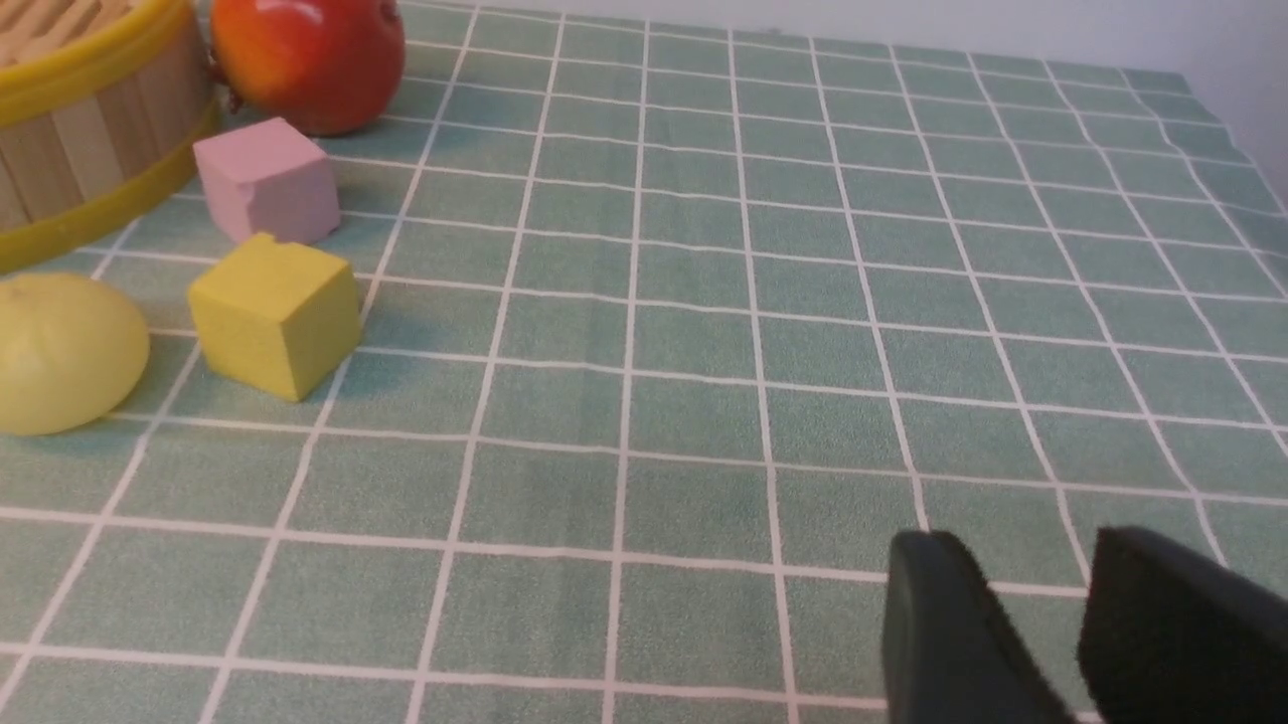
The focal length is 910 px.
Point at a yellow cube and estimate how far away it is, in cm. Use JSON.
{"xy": [275, 298], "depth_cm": 27.9}
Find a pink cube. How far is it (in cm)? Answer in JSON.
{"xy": [262, 164], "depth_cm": 33.2}
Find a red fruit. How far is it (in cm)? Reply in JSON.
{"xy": [310, 53], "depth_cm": 36.7}
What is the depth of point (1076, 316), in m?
0.373
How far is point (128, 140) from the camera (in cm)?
34.2
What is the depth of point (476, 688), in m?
0.233
